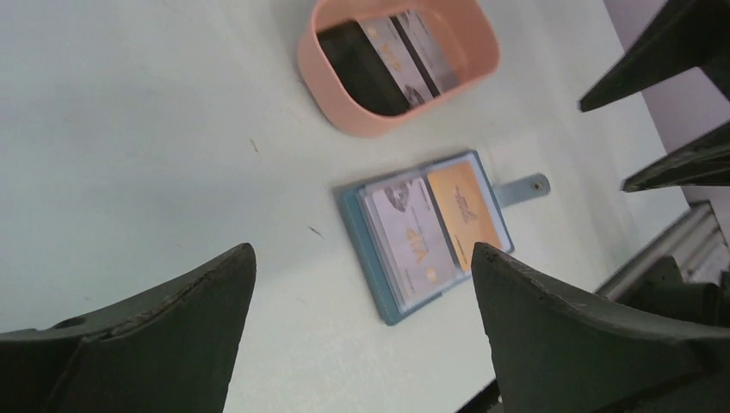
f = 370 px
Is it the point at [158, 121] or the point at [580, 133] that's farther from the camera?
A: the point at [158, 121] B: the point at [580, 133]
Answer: B
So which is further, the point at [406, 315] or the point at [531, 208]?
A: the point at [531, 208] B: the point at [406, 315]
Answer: A
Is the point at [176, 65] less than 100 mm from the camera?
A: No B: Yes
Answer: A
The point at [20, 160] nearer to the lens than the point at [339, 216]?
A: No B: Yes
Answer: B
